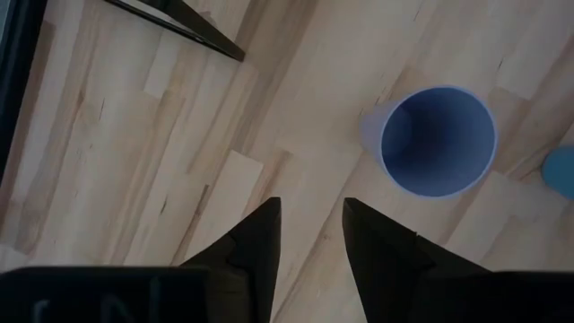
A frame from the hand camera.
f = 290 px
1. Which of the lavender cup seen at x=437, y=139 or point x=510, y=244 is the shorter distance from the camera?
That's the lavender cup seen at x=437, y=139.
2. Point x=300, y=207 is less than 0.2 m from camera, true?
No.
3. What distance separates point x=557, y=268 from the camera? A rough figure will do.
It's roughly 33 cm from the lens.
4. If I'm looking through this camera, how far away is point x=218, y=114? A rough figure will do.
Close to 33 cm.
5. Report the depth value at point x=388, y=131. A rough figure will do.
About 32 cm.
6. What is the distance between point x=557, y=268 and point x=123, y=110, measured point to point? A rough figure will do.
Somewhere around 53 cm.
